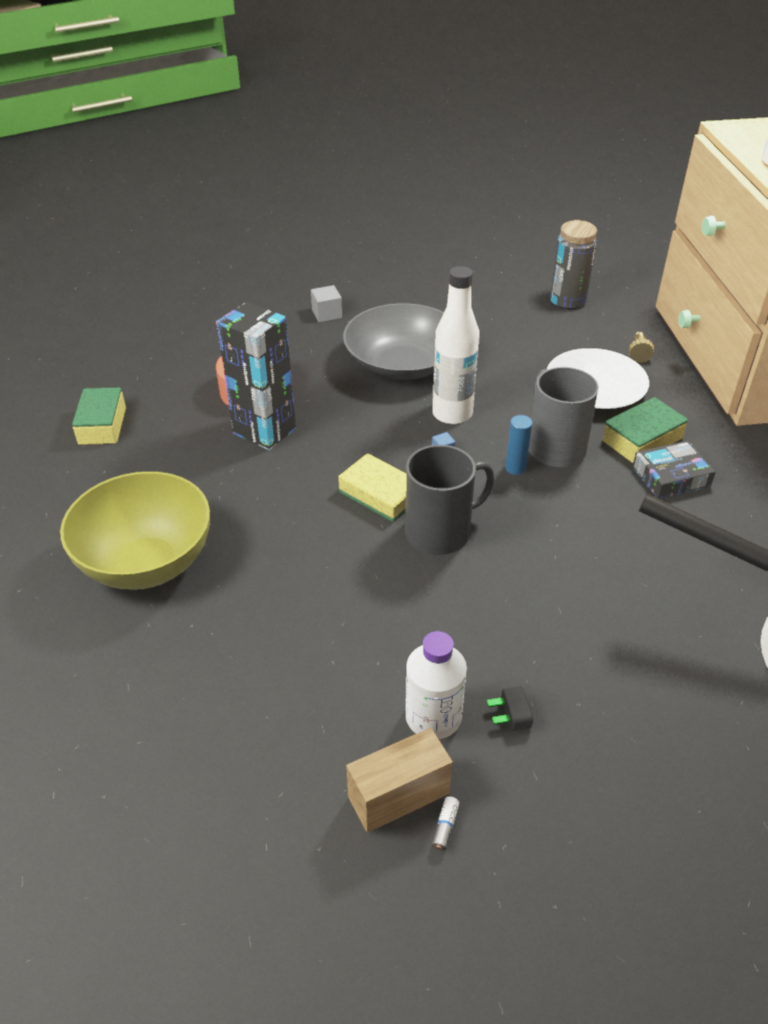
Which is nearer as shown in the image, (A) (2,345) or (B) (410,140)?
(A) (2,345)

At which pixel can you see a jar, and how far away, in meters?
(573, 264), 1.512 meters

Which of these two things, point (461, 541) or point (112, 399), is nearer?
point (461, 541)

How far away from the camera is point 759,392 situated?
130.7cm

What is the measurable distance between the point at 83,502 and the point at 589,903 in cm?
73.7

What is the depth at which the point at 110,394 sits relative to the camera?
1.342 meters

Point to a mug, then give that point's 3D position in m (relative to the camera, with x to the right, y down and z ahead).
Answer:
(562, 419), at (0.238, -0.124, 1.222)

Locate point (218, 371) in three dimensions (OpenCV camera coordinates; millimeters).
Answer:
(-247, -210, 1365)

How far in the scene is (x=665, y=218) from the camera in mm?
1819

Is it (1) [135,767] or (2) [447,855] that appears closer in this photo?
(2) [447,855]

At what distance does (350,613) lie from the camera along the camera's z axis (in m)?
1.090

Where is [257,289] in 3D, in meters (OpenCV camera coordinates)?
(-0.225, -0.396, 1.628)

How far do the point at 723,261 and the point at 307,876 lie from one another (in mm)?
1005

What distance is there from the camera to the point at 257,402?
49.45 inches

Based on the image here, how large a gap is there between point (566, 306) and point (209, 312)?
2.010 ft

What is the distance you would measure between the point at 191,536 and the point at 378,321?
0.531 m

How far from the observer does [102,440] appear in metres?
1.314

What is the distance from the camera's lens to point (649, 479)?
1.241 metres

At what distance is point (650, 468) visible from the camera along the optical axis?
1235mm
